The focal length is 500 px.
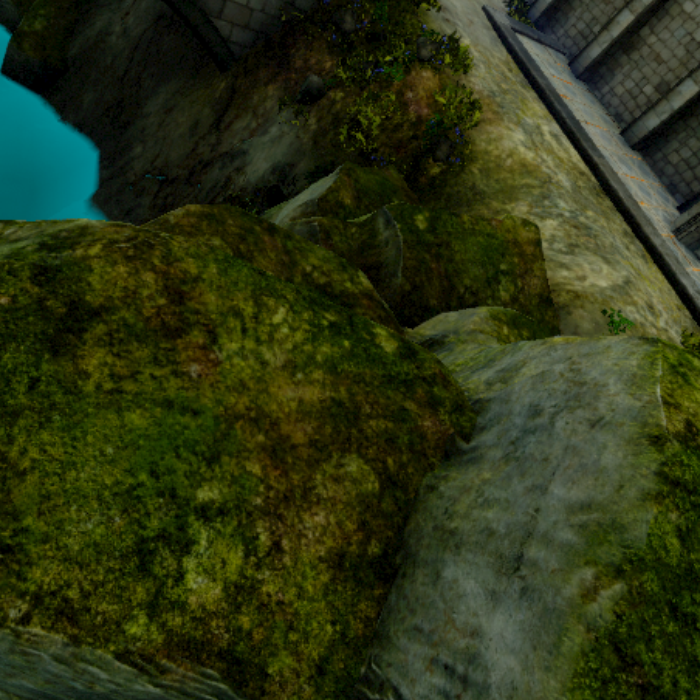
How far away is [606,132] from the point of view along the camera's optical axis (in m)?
15.0

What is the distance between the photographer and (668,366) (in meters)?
2.99

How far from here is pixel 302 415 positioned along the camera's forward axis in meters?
3.29

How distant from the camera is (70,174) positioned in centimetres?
1571

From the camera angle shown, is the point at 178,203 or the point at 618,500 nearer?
the point at 618,500

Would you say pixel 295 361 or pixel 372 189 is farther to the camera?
pixel 372 189

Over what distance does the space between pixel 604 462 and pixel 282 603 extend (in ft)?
6.07

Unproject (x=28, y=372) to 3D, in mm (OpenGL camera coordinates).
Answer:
(-1684, -111, -2635)

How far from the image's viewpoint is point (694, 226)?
1260cm

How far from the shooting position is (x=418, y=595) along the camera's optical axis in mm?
2806

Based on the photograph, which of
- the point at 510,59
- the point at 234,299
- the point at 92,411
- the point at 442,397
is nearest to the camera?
the point at 92,411

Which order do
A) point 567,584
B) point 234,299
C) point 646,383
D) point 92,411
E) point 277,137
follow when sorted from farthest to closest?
point 277,137 → point 234,299 → point 646,383 → point 92,411 → point 567,584

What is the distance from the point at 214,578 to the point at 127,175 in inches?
566

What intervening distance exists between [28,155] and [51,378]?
56.6 ft

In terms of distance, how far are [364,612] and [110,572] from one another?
1.36 meters

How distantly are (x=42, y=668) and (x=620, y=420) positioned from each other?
312cm

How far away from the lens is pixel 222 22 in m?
12.0

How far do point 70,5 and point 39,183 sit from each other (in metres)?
5.58

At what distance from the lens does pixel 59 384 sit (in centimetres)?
268

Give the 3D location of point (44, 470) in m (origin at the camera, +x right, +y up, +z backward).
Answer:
(-1.51, -0.59, -2.51)

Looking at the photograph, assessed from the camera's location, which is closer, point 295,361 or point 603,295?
point 295,361

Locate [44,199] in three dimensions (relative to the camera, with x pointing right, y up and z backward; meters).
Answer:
(-9.73, 4.84, -15.73)

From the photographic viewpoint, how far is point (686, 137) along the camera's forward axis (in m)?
14.6
